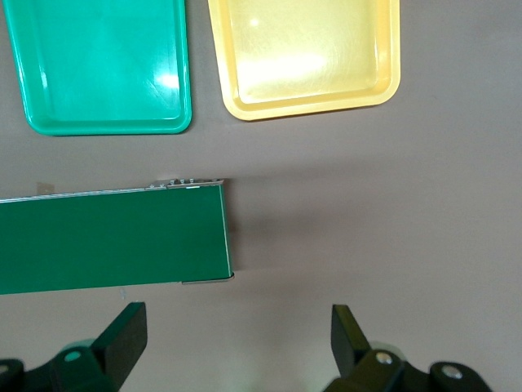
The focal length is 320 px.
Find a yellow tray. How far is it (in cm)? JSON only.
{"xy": [294, 56], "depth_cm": 47.9}
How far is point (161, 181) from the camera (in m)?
0.528
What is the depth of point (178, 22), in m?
0.454
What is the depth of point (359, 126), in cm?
50.6
